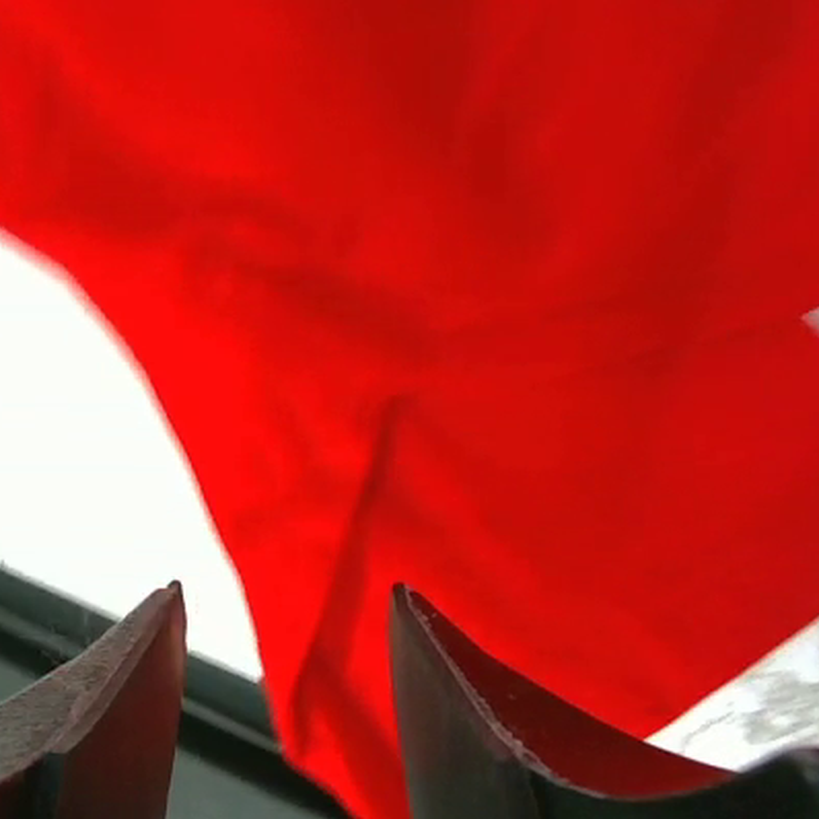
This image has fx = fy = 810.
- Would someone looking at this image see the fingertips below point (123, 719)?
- no
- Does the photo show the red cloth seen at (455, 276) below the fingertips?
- no
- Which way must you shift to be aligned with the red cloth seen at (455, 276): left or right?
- right
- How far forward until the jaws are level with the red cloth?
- around 6.5 cm
